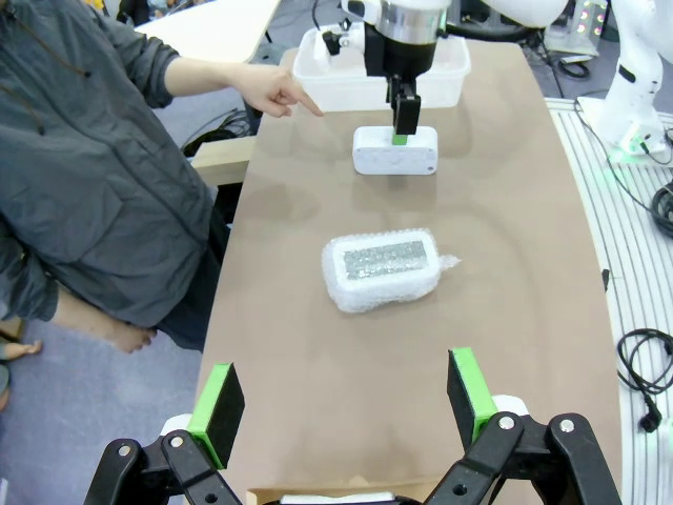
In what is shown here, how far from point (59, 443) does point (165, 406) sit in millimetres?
755

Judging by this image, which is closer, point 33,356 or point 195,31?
point 195,31

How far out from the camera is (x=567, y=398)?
42.0cm

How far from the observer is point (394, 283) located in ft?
1.562

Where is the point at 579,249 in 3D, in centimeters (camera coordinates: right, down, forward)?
(37.4, -1.4, 51.5)

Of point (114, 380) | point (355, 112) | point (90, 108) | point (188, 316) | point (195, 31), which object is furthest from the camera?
point (114, 380)

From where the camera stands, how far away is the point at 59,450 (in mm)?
1410

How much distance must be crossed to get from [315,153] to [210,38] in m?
0.695

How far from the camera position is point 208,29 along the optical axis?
105.5 centimetres

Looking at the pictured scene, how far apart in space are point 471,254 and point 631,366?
37.9cm

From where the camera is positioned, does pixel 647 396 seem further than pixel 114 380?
No

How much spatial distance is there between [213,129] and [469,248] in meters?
2.021

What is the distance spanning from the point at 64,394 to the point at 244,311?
176.9 centimetres

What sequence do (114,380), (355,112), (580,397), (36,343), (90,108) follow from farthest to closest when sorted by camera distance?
1. (36,343)
2. (114,380)
3. (355,112)
4. (90,108)
5. (580,397)

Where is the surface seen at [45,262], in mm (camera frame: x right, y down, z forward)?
(-462, 6, 476)

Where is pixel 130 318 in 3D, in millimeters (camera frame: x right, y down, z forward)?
(-379, 108, 619)

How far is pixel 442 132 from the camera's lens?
66.3 cm

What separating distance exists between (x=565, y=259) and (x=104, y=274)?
28.55 inches

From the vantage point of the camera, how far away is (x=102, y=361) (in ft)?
5.308

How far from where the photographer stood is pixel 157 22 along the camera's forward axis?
122.9 cm

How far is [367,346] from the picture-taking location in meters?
0.502

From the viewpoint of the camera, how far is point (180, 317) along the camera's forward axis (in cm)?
75.5

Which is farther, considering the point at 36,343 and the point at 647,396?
the point at 36,343
